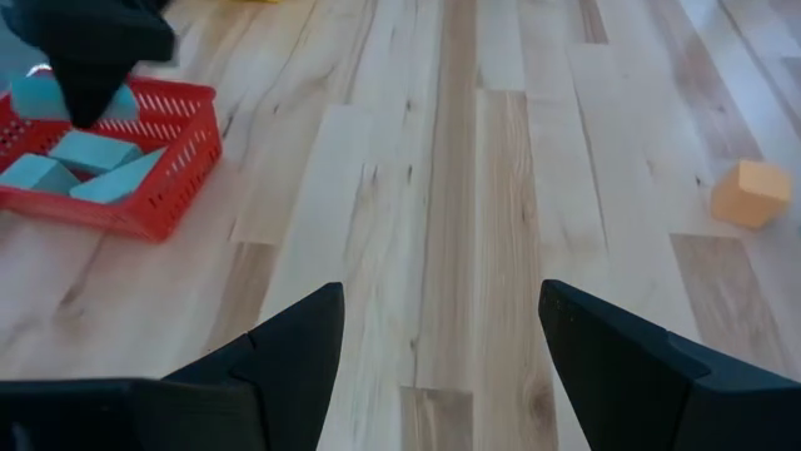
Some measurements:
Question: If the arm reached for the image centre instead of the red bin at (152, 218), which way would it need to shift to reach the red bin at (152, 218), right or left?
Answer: Left

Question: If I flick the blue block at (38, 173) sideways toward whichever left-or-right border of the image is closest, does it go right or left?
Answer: Left

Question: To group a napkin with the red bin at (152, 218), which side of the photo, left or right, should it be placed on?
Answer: Left

